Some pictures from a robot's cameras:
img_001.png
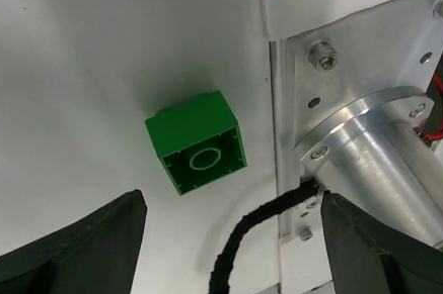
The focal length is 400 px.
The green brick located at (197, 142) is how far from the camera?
About 0.144m
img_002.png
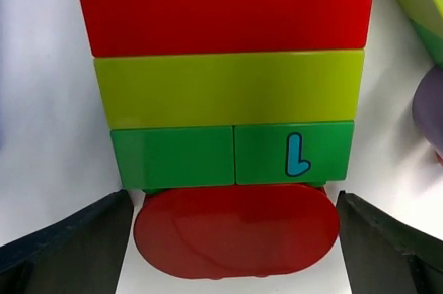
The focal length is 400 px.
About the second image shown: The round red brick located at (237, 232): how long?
About 0.063m
